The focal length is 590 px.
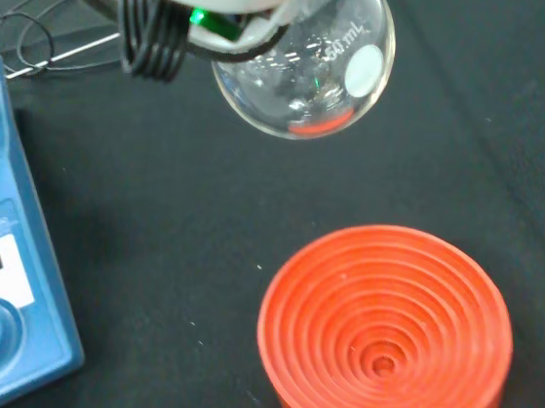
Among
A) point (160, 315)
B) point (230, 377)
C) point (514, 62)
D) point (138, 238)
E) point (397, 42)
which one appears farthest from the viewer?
point (397, 42)

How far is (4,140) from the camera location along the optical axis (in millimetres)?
350

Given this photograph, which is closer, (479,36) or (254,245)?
(254,245)

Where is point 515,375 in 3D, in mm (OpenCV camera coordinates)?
(106, 75, 266)

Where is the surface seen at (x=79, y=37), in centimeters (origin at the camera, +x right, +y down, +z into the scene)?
(-17.3, -15.0, 53.4)

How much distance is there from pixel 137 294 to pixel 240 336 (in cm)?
6.7

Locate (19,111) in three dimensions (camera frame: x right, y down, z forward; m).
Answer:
(-0.201, -0.074, 0.472)

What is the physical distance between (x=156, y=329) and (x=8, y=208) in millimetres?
102

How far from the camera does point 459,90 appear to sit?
1.305 ft

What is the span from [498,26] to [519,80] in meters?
0.064

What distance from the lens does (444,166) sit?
13.99 inches

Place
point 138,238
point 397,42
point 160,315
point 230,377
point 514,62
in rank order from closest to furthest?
point 230,377 → point 160,315 → point 138,238 → point 514,62 → point 397,42

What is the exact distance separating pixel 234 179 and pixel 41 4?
0.347 metres

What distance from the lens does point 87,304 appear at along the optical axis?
331 mm

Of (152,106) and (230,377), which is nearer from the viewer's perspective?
(230,377)

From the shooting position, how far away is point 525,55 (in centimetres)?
40.9

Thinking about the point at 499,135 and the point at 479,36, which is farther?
the point at 479,36

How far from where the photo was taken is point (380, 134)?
0.382 metres

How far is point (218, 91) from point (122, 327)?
202mm

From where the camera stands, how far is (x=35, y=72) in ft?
1.661

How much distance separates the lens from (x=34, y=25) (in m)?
0.562

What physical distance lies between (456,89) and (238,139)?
0.149 meters

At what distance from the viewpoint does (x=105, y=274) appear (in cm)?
34.4
